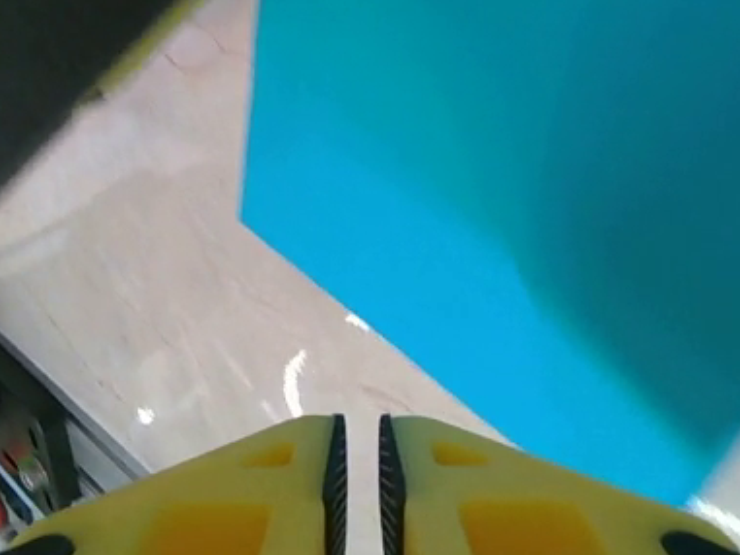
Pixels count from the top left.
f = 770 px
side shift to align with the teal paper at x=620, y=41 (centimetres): right 3.1
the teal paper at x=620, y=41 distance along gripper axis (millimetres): 21
